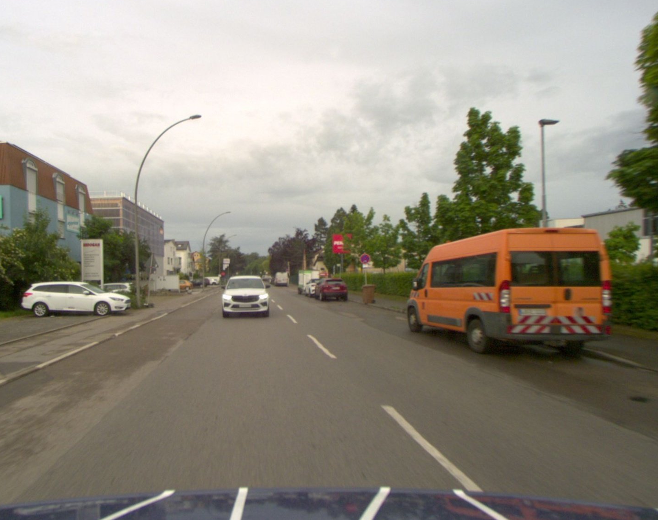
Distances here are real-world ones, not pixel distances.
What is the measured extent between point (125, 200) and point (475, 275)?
4975 cm

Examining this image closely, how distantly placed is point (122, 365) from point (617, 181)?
36.8 feet

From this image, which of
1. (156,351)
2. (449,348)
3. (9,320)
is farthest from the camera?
(9,320)

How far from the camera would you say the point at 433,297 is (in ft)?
37.7

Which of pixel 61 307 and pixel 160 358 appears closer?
pixel 160 358

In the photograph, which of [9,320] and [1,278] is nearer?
[9,320]

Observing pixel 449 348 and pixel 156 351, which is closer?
pixel 156 351

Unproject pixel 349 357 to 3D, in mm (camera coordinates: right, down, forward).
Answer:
(330, 2062, 9030)

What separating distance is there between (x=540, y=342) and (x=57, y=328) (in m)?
13.3

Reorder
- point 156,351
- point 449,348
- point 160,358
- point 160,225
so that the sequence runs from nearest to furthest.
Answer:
point 160,358
point 156,351
point 449,348
point 160,225

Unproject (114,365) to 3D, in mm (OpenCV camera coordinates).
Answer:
(-4289, 2099, 7598)

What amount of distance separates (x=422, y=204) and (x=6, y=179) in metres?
26.2

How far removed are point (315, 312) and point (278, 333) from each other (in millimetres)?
8362

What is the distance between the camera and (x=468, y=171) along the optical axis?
19.3 meters

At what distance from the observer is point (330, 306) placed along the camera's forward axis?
2567 cm

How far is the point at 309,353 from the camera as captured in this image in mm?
9160

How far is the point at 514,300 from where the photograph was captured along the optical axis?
859 centimetres

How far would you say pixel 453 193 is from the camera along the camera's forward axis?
2074 centimetres

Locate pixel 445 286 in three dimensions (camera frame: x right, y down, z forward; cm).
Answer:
(284, 70, 1165)

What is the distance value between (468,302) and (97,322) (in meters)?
12.5

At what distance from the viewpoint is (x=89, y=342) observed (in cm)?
1009

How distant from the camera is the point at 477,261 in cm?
956

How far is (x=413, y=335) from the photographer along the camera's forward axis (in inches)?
500
